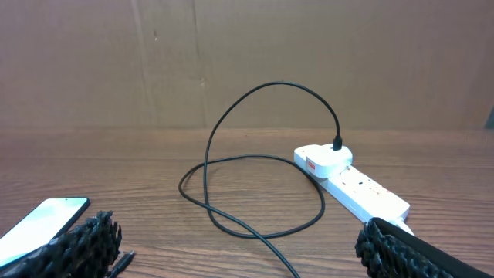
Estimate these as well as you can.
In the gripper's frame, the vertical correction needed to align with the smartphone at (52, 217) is 18 cm down.
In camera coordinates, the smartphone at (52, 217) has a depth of 36 cm.
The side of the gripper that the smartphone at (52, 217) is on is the left.
